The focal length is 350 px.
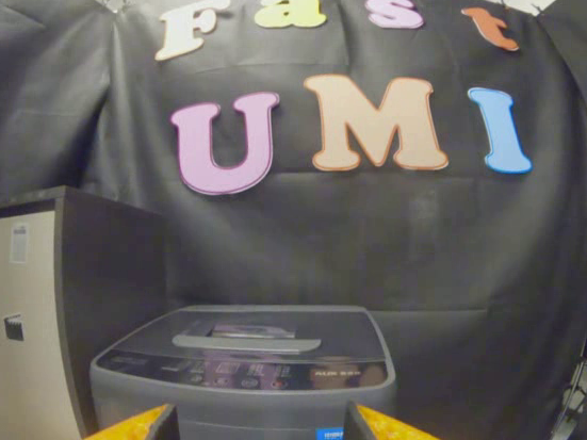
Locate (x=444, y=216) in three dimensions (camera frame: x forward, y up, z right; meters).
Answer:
(0.780, 0.020, 0.359)

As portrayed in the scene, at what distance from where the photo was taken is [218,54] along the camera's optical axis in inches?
35.96

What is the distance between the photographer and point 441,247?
770 mm

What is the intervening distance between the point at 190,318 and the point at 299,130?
1.799ft

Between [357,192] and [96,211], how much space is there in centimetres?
56.5

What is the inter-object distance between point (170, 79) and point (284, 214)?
0.594 metres

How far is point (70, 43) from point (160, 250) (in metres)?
0.881

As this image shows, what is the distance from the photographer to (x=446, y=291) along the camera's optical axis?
0.753m

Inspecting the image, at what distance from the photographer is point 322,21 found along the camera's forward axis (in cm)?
89.2

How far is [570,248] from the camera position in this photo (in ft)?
2.425

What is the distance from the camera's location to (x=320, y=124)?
818mm

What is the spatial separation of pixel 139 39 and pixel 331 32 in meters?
0.648

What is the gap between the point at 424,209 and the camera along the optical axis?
0.786 meters

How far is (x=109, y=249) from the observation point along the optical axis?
457 mm

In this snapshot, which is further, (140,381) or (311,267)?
(311,267)

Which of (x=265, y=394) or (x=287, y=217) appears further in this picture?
(x=287, y=217)

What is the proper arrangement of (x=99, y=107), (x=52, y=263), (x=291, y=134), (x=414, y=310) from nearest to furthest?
(x=52, y=263)
(x=414, y=310)
(x=291, y=134)
(x=99, y=107)

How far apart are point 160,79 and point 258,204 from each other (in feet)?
1.855

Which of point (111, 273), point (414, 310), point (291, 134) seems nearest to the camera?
point (111, 273)

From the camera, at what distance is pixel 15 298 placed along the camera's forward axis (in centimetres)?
34.0

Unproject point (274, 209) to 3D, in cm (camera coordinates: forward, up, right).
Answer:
(83.0, 3.0, -4.5)

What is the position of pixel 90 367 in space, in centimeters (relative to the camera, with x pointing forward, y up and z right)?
(36.9, -21.5, -27.3)

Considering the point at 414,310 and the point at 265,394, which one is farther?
the point at 414,310
